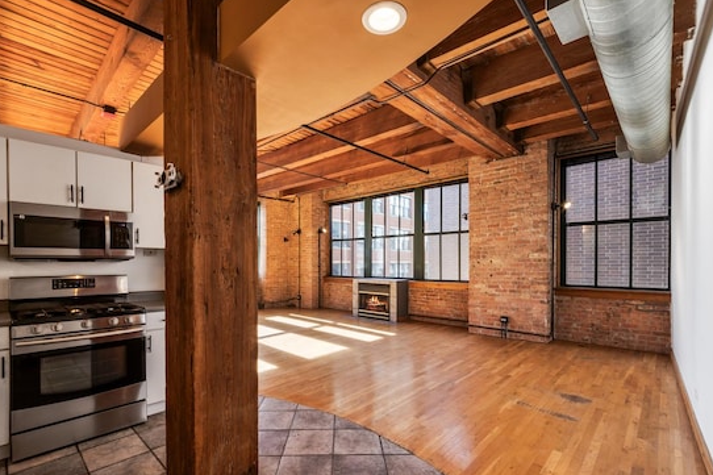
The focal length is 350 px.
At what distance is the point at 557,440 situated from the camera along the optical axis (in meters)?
2.53

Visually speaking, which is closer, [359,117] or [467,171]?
[359,117]

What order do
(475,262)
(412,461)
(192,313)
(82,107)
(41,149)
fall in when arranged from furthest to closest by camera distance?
(475,262)
(82,107)
(41,149)
(412,461)
(192,313)

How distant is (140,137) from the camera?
120 inches

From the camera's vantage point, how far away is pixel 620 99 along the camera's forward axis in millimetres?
2609

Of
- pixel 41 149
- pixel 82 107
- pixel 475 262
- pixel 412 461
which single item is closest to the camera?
pixel 412 461

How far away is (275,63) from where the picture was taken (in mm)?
1927

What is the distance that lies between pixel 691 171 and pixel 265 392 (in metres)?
4.31

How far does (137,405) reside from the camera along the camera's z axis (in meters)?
2.65

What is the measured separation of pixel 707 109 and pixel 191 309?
3435 mm

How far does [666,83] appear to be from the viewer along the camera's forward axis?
2.46 m

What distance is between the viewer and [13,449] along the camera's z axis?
214cm

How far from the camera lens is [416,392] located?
11.2ft

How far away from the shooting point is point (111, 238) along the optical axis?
116 inches

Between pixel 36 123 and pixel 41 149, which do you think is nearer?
pixel 41 149

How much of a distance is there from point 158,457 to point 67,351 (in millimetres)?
969

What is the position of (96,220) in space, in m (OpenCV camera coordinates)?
(-2.17, -0.14, 2.87)

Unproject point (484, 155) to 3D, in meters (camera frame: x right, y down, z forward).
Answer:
(2.05, -1.29, 5.69)

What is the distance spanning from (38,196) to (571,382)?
5189 mm

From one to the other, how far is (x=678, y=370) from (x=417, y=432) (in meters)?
3.27

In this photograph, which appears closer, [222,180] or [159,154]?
[222,180]

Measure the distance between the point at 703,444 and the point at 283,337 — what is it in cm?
498

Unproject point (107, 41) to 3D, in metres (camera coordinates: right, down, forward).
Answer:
(-2.27, -1.77, 3.20)
